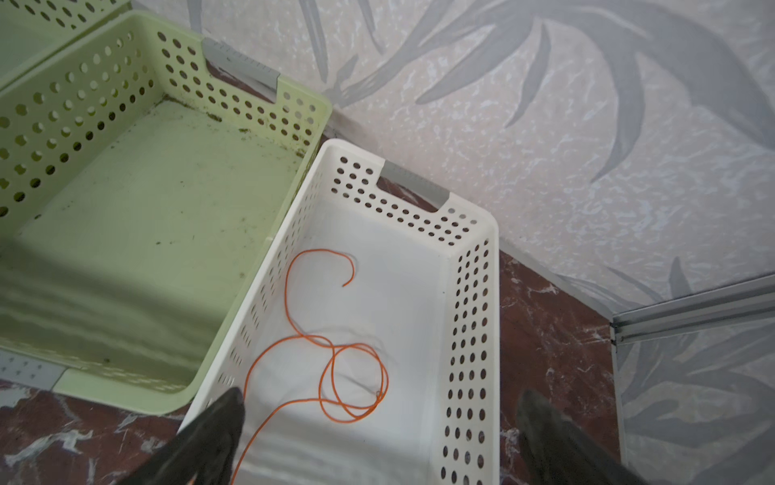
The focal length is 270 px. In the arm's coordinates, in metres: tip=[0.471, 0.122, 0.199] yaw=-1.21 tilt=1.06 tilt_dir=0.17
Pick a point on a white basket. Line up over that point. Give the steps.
White basket: at (491, 260)
Going straight down, the gripper lands at: (314, 417)
Gap right in the picture: about 0.159 m
Gap up in the picture: about 0.135 m
Picture right, in the arm's axes = (cos(yaw), sin(yaw)) = (cos(-1.21), sin(-1.21)) = (0.353, -0.936)
Picture up, in the arm's axes = (-sin(yaw), cos(yaw)) = (0.936, 0.353)
Move = gap right * picture right + gap up * picture up = 0.159 * (0.353, -0.936) + 0.135 * (0.936, 0.353) = (0.182, -0.101) m
Target = tip + move = (0.471, 0.122) + (0.182, -0.101) = (0.653, 0.021) m
Length of the move = sqrt(0.182^2 + (-0.101)^2) = 0.208 m
Lined up already (within 0.02 m)? 0.208 >= 0.02, so no
